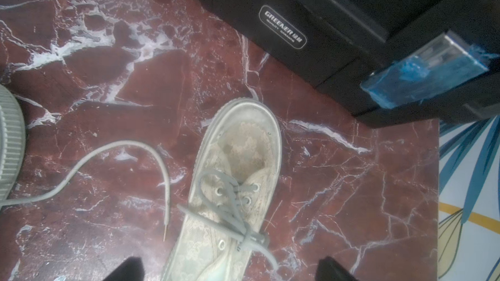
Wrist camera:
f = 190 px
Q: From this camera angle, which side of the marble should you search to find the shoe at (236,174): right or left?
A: right
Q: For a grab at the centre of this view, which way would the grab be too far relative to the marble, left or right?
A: right
